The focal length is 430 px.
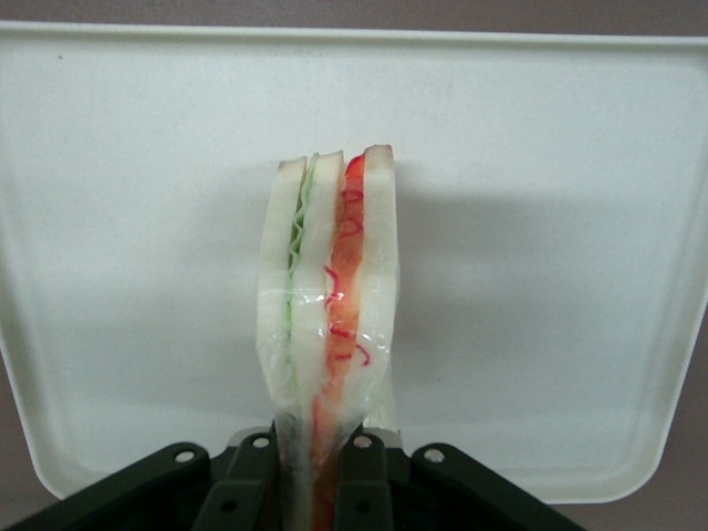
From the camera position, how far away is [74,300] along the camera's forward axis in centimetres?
23.0

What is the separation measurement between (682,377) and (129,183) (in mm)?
325

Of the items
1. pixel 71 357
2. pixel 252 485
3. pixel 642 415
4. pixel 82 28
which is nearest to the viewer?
pixel 252 485

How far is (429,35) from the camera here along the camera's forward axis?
19.2 cm

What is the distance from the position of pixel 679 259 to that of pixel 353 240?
0.651 feet

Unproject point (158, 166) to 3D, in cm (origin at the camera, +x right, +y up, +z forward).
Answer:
(-9.7, 5.1, 20.9)

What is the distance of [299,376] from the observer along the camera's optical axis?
124mm

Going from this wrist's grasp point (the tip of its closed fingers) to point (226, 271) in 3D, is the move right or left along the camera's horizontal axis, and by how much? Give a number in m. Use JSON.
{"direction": "left", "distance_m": 0.057}

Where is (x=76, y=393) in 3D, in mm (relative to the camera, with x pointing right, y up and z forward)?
(-163, -71, 248)

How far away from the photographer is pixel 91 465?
0.264 meters

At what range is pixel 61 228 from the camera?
21.8 centimetres

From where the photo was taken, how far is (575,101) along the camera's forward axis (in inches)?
8.07

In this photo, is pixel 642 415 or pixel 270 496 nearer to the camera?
pixel 270 496

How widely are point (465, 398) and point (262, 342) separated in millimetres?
167

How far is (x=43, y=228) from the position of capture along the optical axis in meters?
0.217

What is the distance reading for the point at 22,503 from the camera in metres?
0.274

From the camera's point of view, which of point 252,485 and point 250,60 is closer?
point 252,485

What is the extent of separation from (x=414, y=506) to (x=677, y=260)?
0.213 metres

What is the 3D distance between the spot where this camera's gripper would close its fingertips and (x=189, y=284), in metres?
0.111

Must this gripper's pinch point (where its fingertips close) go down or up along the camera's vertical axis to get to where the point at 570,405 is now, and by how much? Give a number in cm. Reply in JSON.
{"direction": "down", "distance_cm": 2.9}

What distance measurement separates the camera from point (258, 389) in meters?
0.250

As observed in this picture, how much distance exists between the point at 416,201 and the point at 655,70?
0.416 ft

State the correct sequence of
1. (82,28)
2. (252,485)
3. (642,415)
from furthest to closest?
1. (642,415)
2. (82,28)
3. (252,485)

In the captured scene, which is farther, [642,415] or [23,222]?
[642,415]

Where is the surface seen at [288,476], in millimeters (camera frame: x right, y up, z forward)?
(-19, -58, 120)

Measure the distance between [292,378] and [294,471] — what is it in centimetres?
2.5

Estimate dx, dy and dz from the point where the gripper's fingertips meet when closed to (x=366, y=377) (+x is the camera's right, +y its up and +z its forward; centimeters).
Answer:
(1.5, 2.2, -4.0)
